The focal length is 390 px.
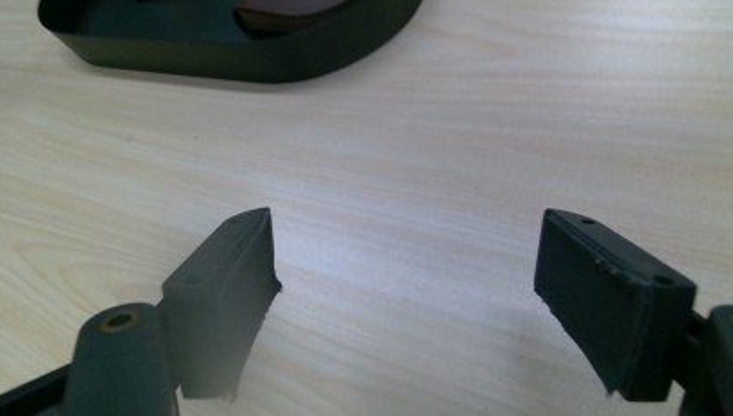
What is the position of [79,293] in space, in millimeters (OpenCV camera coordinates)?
(-138, 41, 188)

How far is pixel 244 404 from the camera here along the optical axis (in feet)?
0.470

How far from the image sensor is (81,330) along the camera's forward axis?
6.2 centimetres

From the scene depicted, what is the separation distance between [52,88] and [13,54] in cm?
8.8

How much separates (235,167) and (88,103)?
0.146m

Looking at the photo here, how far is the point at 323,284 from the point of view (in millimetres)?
158

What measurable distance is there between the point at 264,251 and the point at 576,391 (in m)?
0.104

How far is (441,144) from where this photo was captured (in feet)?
0.572

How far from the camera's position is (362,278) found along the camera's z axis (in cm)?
15.5

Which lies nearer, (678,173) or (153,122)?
(678,173)

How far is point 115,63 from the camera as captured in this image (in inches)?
10.54

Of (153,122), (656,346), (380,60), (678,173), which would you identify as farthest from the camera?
(153,122)

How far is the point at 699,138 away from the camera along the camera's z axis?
145 mm

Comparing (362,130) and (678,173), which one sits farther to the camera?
(362,130)

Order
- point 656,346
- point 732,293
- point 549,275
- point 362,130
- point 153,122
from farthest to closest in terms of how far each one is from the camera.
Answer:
point 153,122
point 362,130
point 732,293
point 549,275
point 656,346

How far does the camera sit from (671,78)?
0.526 feet

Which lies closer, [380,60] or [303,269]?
[303,269]

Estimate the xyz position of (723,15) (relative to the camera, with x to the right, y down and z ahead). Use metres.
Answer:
(0.155, -0.084, 0.167)

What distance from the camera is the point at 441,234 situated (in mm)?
155

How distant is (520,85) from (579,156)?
1.81 inches

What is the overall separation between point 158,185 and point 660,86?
0.795 feet

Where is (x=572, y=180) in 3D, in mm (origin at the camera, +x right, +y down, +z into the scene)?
(81, -11, 151)

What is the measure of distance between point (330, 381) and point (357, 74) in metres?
0.151
